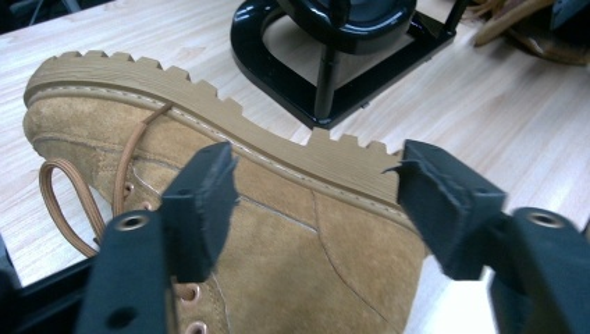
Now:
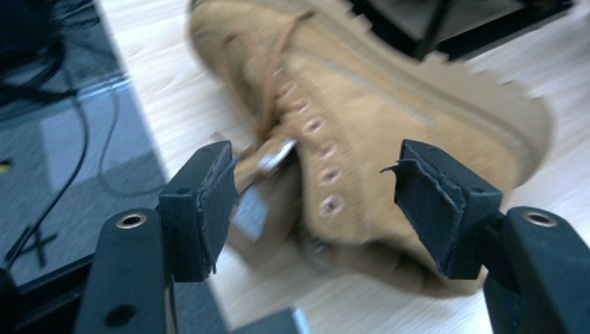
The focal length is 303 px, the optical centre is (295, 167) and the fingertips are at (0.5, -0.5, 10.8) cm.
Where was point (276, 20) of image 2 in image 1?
[124, 120]
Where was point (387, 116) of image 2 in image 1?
[266, 228]
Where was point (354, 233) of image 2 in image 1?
out of view
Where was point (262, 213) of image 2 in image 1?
out of view
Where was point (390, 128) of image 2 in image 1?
[270, 246]
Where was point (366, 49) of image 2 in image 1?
[237, 141]
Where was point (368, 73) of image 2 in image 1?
[240, 172]
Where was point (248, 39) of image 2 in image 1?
[89, 152]
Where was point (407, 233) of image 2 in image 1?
out of view
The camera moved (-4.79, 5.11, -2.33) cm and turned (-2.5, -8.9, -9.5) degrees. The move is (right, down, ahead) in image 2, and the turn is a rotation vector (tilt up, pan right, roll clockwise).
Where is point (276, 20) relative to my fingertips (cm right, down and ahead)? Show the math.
Same point in image 1: (124, 120)
Lens distortion: small
Corrected for the turn = (124, 120) rotated by (2.5, 8.9, 9.5) degrees = (190, 88)
Shift in x = 190 - 276 = -86 px
Pixels from centre = 190 - 295 = -105 px
Depth = (focal length × move right - pixels from centre × move ahead) / shift = (303 × (-4.79) - (-105) × (-2.33)) / (-86) = (-1451.37 - 244.65) / (-86) = -1696.02 / (-86) = 19.7 cm
Right of the camera = (x - centre x) × depth / focal length = (276 - 295) × 19.7 / 303 = -1.2 cm
Down from the camera = (y - centre y) × depth / focal length = (20 - 167) × 19.7 / 303 = -9.6 cm
Offset = (right, down, depth) - fingertips = (-1.2, -9.6, 19.7) - (0.5, -0.5, 10.8) = (-1.7, -9.1, 8.9) cm
If I closed now, would that point be between the fingertips? no
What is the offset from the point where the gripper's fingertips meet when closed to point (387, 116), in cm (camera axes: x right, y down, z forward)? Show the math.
Same point in image 1: (266, 228)
Lens distortion: small
Corrected for the turn = (266, 228) rotated by (2.5, 8.9, 9.5) degrees = (305, 212)
Shift in y = 212 - 116 = 96 px
Pixels from centre = 212 - 167 = 45 px
Depth = (focal length × move down - pixels from centre × move ahead) / shift = (303 × 5.11 - 45 × (-2.33)) / 96 = (1548.33 - (-104.85)) / 96 = 1653.18 / 96 = 17.2 cm
Right of the camera = (x - centre x) × depth / focal length = (387 - 295) × 17.2 / 303 = 5.2 cm
Down from the camera = (y - centre y) × depth / focal length = (116 - 167) × 17.2 / 303 = -2.9 cm
Offset = (right, down, depth) - fingertips = (5.2, -2.9, 17.2) - (0.5, -0.5, 10.8) = (4.7, -2.4, 6.4) cm
If I closed now, would that point be between the fingertips? no
